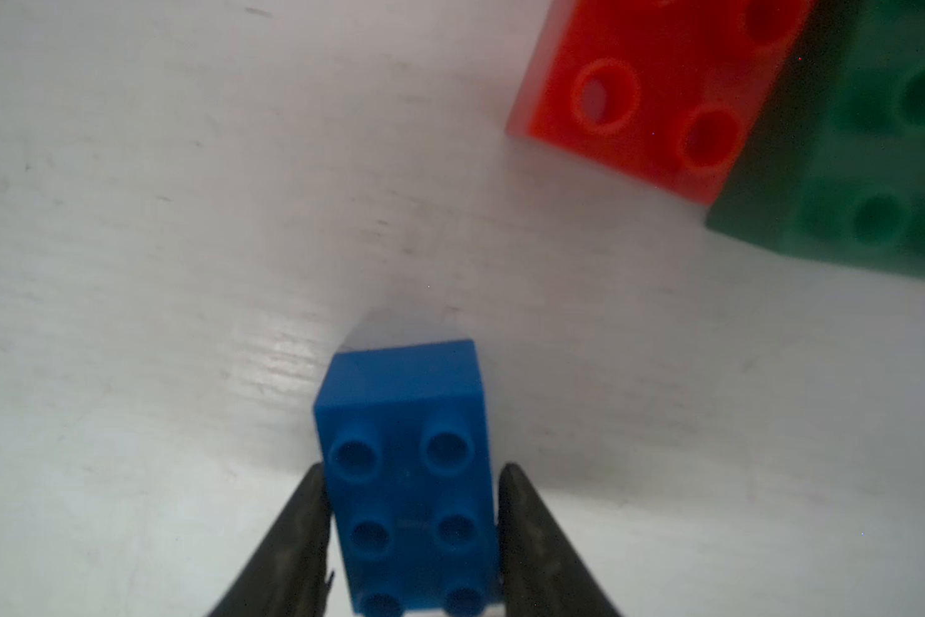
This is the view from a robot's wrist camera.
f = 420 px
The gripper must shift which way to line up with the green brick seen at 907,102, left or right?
I'd say right.
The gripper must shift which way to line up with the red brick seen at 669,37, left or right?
I'd say right.
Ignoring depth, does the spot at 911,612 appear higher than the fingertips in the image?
No.
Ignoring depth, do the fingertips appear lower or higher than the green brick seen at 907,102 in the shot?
In the shot, the fingertips appear lower than the green brick seen at 907,102.
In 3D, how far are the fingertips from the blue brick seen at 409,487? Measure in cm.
The gap is 1.9 centimetres.
